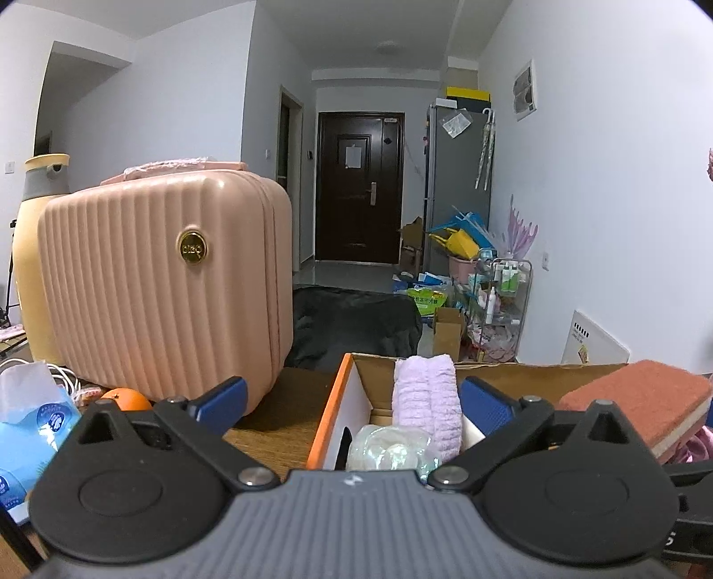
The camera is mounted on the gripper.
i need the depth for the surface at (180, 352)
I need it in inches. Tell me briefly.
Seen from the camera, the surface at (180, 352) lies at a depth of 10.5 inches.
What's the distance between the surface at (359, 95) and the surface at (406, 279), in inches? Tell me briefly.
The real-world distance between the surface at (359, 95) and the surface at (406, 279) is approximately 108.1 inches.
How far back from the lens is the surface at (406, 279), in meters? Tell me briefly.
The surface at (406, 279) lies at roughly 3.030 meters from the camera.
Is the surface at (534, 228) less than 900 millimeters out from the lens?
No
